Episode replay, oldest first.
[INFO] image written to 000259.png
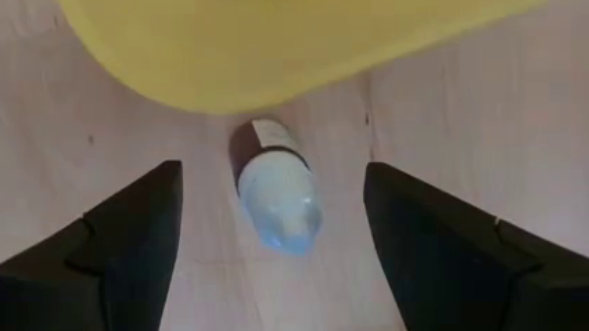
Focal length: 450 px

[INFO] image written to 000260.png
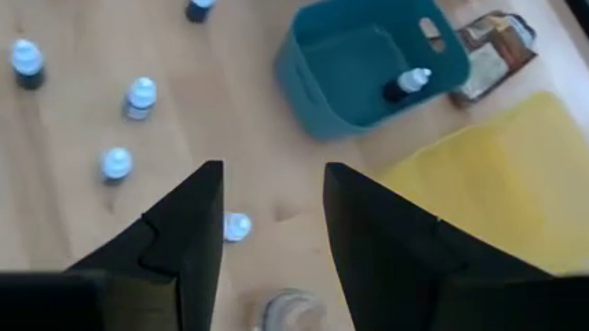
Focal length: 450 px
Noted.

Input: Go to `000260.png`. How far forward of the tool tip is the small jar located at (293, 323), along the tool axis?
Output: 9.7 cm
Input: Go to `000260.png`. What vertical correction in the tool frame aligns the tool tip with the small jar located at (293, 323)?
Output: 14.7 cm down
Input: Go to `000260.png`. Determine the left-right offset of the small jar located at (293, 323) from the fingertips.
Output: 2.1 cm right
